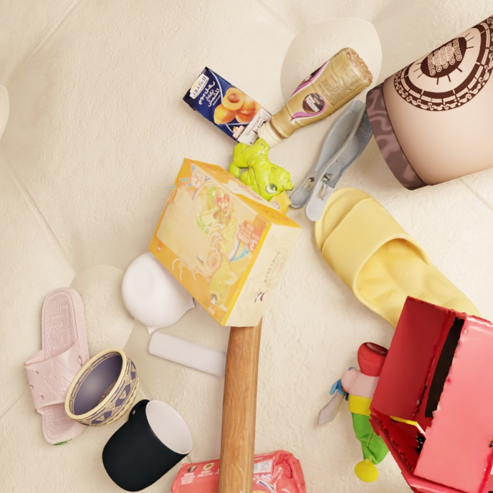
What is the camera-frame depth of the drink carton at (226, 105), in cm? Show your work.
Opposite edges: (190, 87), (257, 137)
Actual size parallel to the image plane ~ 12.1 cm
Size in pixels = sqrt((257 - 190)**2 + (137 - 87)**2) = 84 px
Focal length ~ 660 px
Depth = focal length * actual size / size in pixels = 660 * 12.1 / 84 = 95.1 cm
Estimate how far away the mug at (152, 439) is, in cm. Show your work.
Opposite edges: (110, 478), (177, 411)
Actual size parallel to the image plane ~ 12.7 cm
Size in pixels = sqrt((177 - 110)**2 + (478 - 411)**2) = 95 px
Depth = focal length * actual size / size in pixels = 660 * 12.7 / 95 = 88.2 cm
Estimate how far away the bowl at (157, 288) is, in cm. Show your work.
Opposite edges: (127, 267), (178, 321)
Actual size parallel to the image plane ~ 10.6 cm
Size in pixels = sqrt((178 - 127)**2 + (321 - 267)**2) = 74 px
Depth = focal length * actual size / size in pixels = 660 * 10.6 / 74 = 94.5 cm
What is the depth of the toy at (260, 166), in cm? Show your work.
Opposite edges: (238, 143), (276, 196)
Actual size parallel to the image plane ~ 8.9 cm
Size in pixels = sqrt((276 - 238)**2 + (196 - 143)**2) = 65 px
Depth = focal length * actual size / size in pixels = 660 * 8.9 / 65 = 90.4 cm
